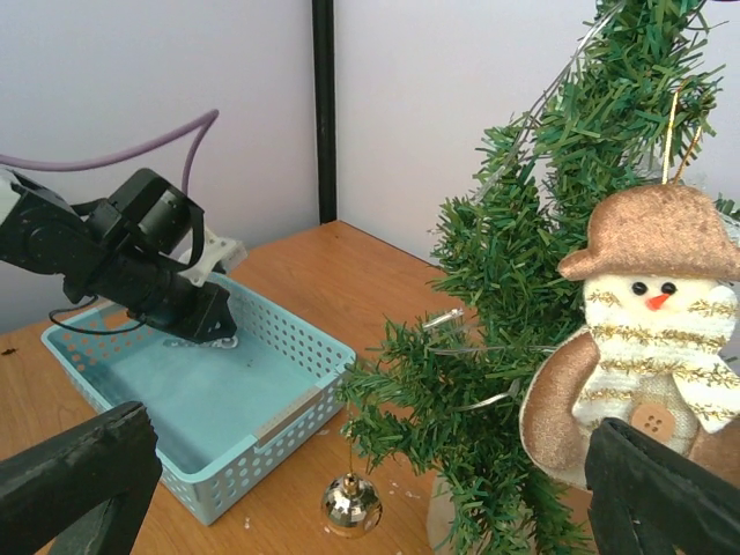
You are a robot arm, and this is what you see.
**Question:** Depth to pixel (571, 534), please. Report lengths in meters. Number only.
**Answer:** 0.244

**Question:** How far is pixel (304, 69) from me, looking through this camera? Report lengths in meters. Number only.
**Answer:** 0.854

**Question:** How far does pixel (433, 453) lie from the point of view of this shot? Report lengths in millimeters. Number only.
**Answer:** 257

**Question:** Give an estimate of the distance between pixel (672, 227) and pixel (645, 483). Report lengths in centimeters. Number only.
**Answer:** 11.6

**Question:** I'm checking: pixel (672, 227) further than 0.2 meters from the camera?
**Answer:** No.

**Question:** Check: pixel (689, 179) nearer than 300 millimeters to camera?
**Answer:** No.

